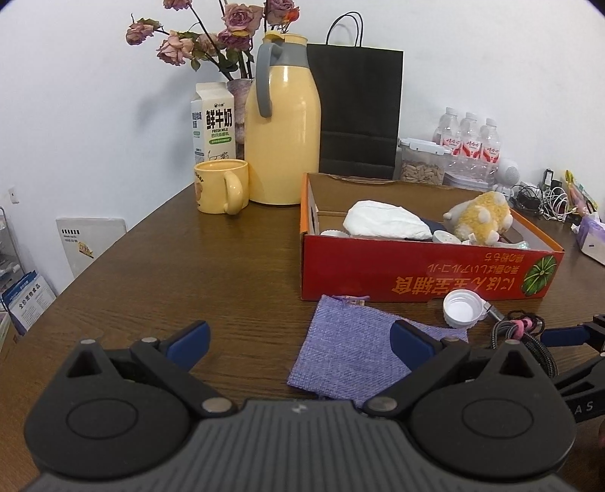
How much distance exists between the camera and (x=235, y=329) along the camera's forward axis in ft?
0.760

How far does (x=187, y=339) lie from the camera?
11.1cm

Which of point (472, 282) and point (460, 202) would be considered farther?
point (460, 202)

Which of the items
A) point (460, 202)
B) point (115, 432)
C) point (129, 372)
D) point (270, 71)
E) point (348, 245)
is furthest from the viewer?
point (460, 202)

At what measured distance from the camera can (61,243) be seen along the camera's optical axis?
0.898m

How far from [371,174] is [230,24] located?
0.430m

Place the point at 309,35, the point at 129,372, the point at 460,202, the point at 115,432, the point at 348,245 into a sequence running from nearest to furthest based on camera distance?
the point at 115,432
the point at 129,372
the point at 348,245
the point at 460,202
the point at 309,35

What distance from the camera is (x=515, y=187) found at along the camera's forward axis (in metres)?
0.620

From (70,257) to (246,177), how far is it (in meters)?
1.018

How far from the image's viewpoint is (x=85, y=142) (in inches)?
27.44

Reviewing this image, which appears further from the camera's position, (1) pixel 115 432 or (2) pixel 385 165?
(2) pixel 385 165

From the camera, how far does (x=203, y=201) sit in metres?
0.450

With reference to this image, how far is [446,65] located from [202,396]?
2.646ft

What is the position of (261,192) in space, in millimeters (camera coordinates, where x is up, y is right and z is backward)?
(106, -68, -486)

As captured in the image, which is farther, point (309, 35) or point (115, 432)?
point (309, 35)

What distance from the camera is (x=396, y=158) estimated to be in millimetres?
598

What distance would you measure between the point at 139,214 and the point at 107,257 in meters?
0.569

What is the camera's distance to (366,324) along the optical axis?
0.223 meters

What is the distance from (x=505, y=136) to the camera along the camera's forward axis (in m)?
0.596

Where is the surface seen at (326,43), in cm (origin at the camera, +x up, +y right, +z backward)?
(49.7, 6.1, -53.6)

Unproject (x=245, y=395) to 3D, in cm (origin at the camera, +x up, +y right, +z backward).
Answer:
(-9.8, -3.8, -17.5)

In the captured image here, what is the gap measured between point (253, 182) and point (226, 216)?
8.4 centimetres

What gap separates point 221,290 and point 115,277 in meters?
0.143
